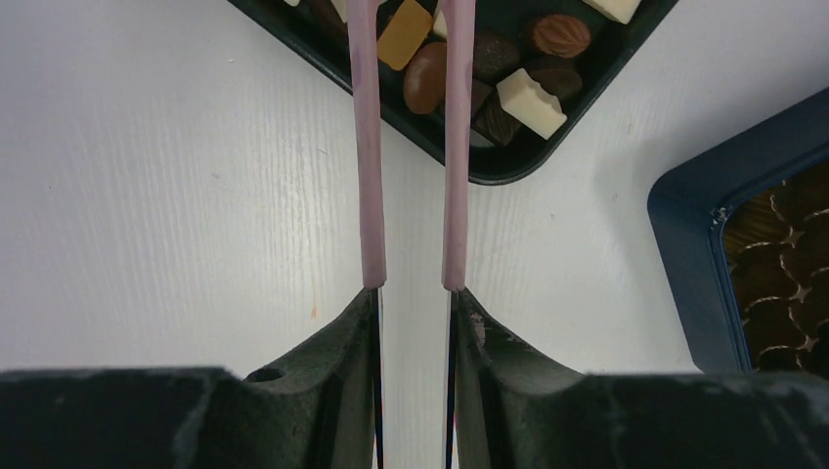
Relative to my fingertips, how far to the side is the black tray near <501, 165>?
1.9in right
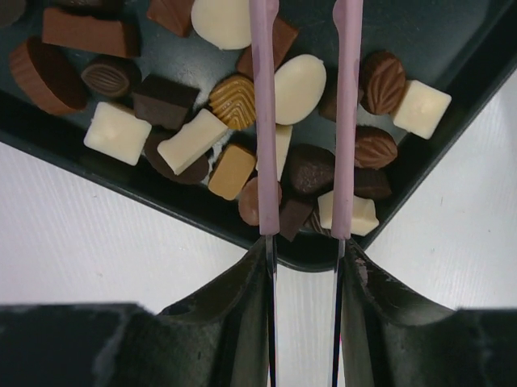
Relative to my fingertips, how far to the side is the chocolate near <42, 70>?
4.8in left
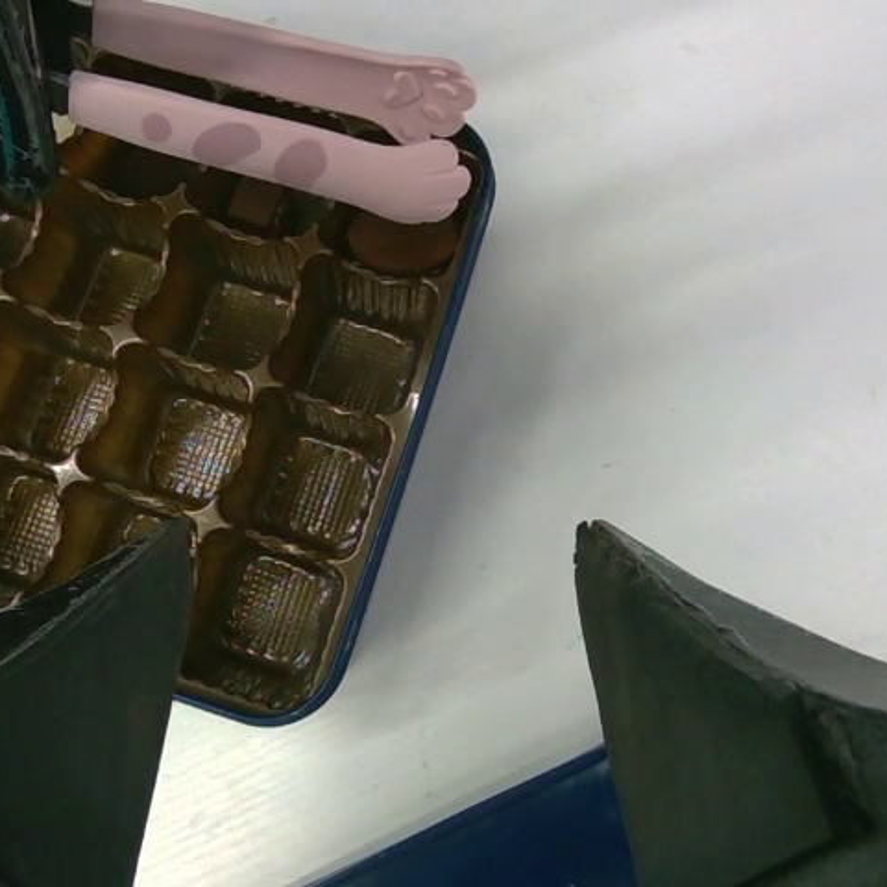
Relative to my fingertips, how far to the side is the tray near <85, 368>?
4.0in left
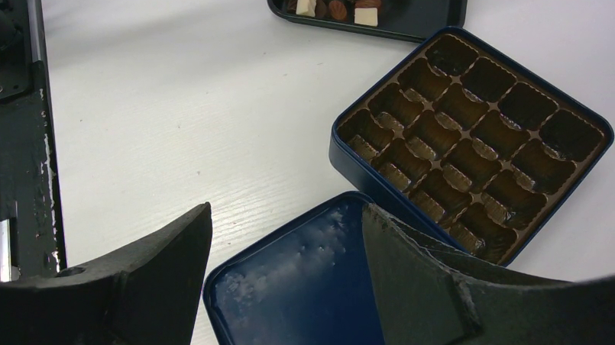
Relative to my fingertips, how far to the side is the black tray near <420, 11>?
6.6in right
